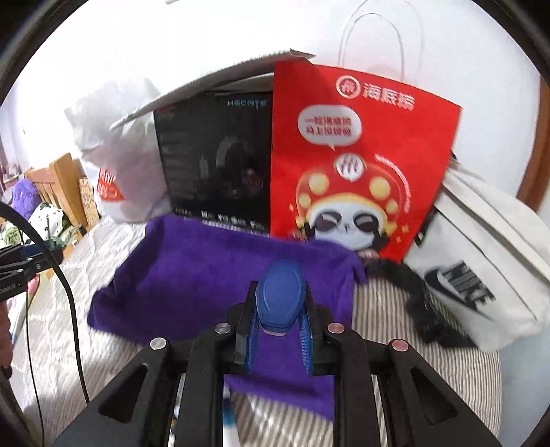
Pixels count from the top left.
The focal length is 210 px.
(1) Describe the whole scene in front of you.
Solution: A purple cloth lies spread on a striped surface, with a dark box and a red bag showing a cartoon face standing behind it. A white plastic bag sits at the left and a white bag with a black strap lies at the right. Black gripper parts reach in from the bottom, with a dark blue rounded object between them.
(2) What is the depth value of the red panda bag near (358, 165)? Answer in a sentence.
Solution: Measured from the camera, the red panda bag near (358, 165) is 23.6 cm away.
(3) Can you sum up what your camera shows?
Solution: A black gripper is in front of a purple cloth on a striped surface, with a dark box and several bags around it.
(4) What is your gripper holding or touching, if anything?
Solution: A dark blue rounded object.
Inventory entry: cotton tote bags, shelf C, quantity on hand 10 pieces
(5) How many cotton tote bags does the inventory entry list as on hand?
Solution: The entry lists 10 pieces on hand.
